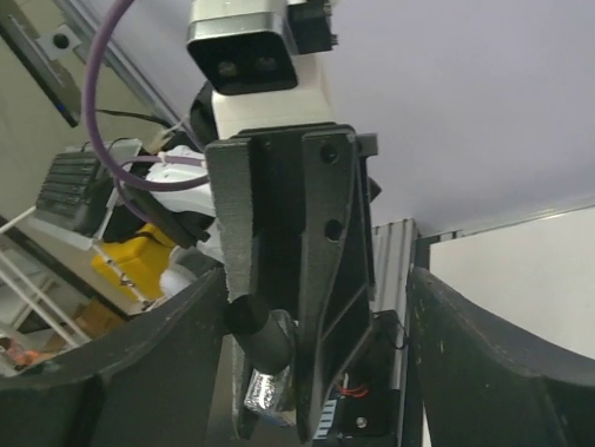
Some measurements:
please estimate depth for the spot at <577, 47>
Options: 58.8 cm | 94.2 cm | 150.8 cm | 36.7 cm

58.8 cm

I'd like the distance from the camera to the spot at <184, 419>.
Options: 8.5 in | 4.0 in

4.0 in

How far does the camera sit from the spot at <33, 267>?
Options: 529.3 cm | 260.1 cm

260.1 cm

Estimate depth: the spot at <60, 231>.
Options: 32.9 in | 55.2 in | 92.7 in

32.9 in

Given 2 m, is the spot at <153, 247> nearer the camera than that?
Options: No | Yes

No

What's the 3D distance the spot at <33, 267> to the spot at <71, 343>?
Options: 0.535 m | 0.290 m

0.535 m

